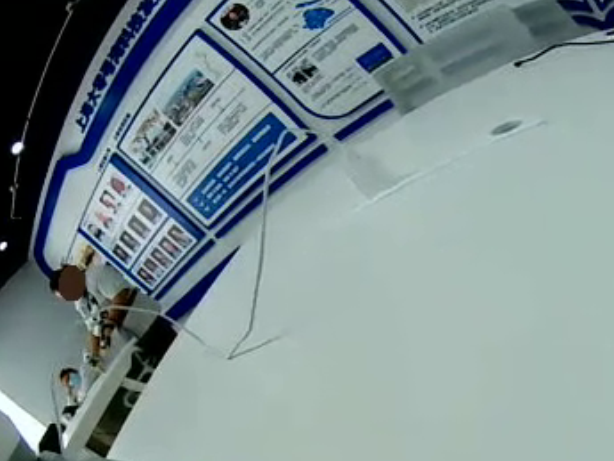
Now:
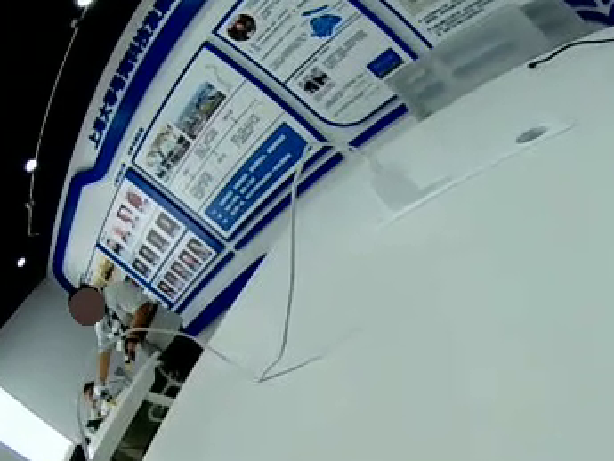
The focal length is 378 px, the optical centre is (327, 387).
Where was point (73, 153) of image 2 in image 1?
[60, 137]
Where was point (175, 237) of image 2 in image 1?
[156, 224]
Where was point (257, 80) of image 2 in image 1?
[246, 70]
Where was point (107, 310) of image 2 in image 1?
[87, 293]
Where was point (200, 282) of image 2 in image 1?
[179, 269]
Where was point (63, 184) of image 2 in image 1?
[48, 167]
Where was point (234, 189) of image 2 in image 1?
[217, 177]
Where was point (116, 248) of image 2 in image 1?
[97, 233]
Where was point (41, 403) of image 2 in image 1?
[18, 388]
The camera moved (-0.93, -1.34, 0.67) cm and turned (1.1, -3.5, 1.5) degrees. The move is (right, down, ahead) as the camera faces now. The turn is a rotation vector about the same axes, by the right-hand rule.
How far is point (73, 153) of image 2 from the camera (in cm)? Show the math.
In image 1: (60, 137)
Lens distortion: too large to triangulate
Depth ≈ 216.9 cm
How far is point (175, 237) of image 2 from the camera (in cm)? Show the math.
In image 1: (156, 224)
Lens distortion: too large to triangulate
Depth ≈ 270.3 cm
